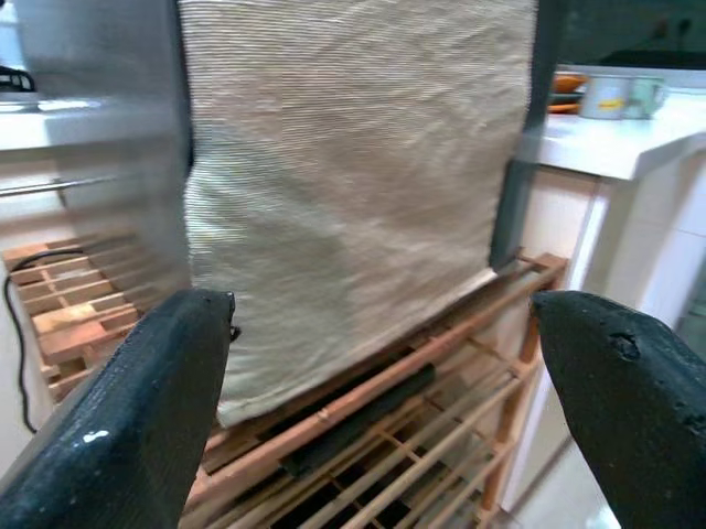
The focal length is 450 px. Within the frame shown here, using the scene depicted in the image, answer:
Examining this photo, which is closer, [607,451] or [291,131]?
[607,451]

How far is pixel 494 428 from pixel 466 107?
57.4 cm

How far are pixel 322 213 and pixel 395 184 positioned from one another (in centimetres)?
6.8

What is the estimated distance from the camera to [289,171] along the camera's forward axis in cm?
25.7

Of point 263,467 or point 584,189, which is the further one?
point 584,189

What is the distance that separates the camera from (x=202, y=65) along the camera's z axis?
0.714ft

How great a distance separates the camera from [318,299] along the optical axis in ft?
1.01

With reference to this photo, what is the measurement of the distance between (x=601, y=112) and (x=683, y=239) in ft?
1.08

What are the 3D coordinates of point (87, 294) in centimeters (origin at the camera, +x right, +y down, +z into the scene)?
(-30.0, 3.9, 49.1)

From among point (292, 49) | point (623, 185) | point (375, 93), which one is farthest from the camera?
point (623, 185)

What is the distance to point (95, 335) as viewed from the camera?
16.06 inches

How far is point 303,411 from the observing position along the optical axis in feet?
1.14

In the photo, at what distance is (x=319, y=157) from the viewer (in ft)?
0.88

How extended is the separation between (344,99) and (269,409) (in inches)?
8.60

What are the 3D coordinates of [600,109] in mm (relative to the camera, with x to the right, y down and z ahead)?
(469, -286, 827)

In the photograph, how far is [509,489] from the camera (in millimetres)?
817

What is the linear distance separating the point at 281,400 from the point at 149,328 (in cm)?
26.5

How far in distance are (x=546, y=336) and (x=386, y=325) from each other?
0.28m

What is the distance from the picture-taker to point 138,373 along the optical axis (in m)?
0.06

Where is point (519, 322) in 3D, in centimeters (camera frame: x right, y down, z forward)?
(25.3, 9.5, 66.8)

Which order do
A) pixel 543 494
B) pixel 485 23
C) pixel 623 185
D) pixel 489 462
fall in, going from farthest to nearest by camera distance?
pixel 543 494 → pixel 489 462 → pixel 623 185 → pixel 485 23

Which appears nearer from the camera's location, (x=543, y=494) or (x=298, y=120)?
(x=298, y=120)

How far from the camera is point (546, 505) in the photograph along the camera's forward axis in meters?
0.90
